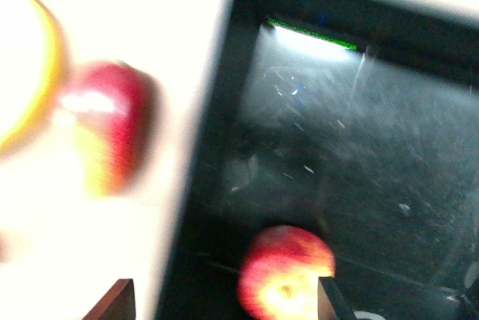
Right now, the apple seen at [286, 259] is 68 mm from the gripper tips.
